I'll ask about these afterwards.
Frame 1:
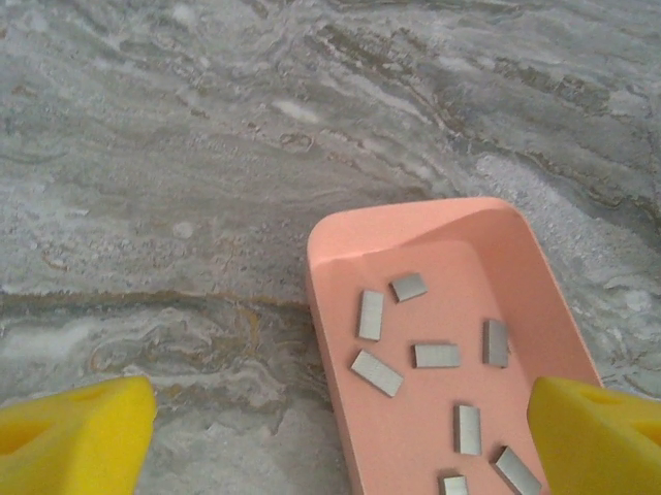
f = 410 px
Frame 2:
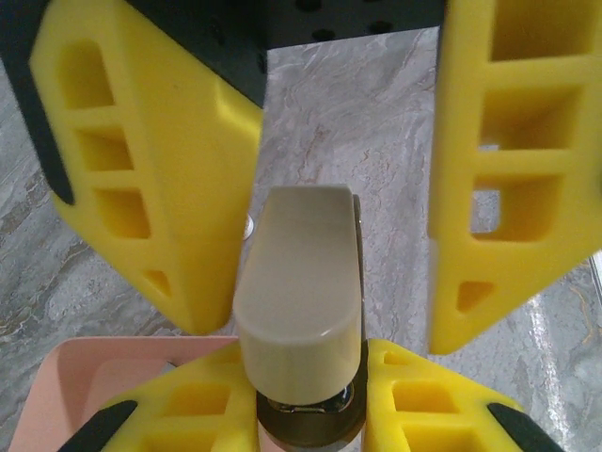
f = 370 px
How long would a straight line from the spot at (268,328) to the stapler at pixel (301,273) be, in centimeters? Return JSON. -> {"answer_cm": 1.4}
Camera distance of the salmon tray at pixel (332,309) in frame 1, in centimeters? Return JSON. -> {"answer_cm": 22.3}
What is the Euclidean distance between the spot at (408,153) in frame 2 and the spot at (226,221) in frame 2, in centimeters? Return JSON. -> {"answer_cm": 25.4}
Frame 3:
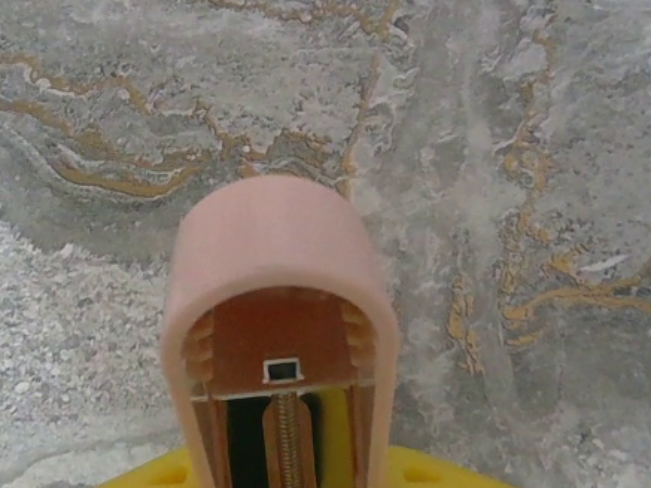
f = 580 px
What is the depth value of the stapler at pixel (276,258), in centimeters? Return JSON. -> {"answer_cm": 5.2}
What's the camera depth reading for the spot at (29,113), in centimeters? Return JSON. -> {"answer_cm": 13.7}
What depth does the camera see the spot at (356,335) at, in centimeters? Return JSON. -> {"answer_cm": 5.8}
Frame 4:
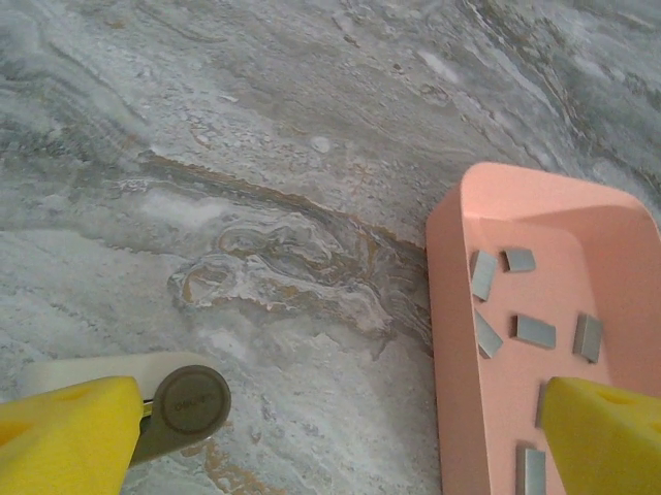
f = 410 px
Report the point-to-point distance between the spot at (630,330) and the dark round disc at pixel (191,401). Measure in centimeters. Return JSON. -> {"answer_cm": 23.4}
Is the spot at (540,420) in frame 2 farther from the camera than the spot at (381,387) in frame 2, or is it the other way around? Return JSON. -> {"answer": "spot at (540,420) in frame 2"}
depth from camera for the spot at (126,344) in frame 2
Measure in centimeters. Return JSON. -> {"answer_cm": 24.2}
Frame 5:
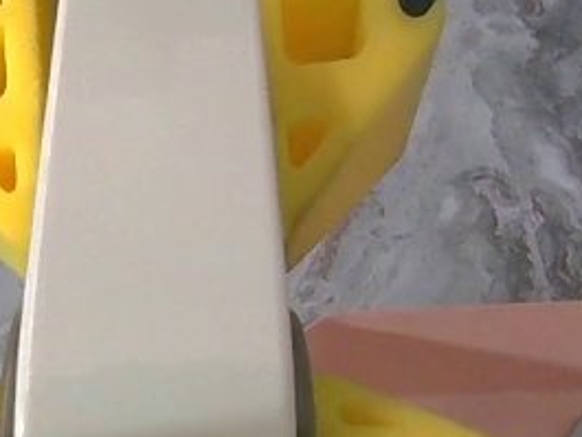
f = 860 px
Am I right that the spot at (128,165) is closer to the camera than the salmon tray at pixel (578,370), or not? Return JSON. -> {"answer": true}
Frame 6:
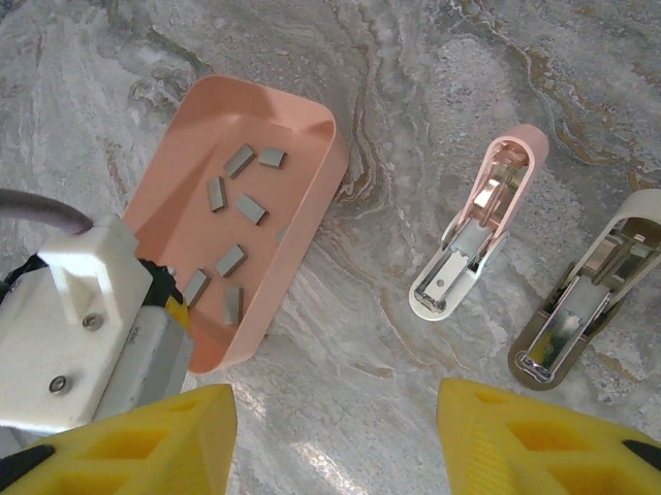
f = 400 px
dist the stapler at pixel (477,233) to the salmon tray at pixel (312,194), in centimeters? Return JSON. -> {"answer_cm": 9.5}
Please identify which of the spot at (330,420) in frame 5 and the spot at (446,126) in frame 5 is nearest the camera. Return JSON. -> {"answer": "spot at (330,420) in frame 5"}
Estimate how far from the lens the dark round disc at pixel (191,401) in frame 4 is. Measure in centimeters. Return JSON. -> {"answer_cm": 13.8}
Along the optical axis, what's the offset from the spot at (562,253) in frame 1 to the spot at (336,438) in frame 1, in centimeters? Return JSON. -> {"answer_cm": -8.4}
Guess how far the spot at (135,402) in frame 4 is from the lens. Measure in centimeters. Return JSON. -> {"answer_cm": 9.2}
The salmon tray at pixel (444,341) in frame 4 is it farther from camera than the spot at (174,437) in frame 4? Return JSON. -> {"answer": true}
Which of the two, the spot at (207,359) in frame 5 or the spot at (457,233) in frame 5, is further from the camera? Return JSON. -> {"answer": "spot at (457,233) in frame 5"}
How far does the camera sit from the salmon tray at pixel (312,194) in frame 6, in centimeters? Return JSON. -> {"answer_cm": 23.8}
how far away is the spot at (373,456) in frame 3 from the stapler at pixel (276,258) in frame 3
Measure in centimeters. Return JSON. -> {"answer_cm": 2.7}
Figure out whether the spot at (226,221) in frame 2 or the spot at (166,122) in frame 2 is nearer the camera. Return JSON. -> {"answer": "spot at (166,122) in frame 2"}
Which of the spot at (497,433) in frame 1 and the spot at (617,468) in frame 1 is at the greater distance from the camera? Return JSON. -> {"answer": "spot at (497,433) in frame 1"}
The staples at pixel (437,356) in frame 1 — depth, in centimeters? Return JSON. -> {"answer_cm": 22.1}
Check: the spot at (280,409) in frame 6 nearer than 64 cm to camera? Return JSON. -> {"answer": true}
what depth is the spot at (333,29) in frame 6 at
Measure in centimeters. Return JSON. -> {"answer_cm": 30.9}
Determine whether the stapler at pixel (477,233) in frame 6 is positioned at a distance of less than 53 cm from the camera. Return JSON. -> {"answer": true}
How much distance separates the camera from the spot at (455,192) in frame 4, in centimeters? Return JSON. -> {"answer_cm": 18.9}
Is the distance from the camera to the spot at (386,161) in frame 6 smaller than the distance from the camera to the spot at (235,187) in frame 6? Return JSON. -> {"answer": true}
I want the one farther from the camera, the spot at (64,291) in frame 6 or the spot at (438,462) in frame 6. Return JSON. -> {"answer": "spot at (438,462) in frame 6"}
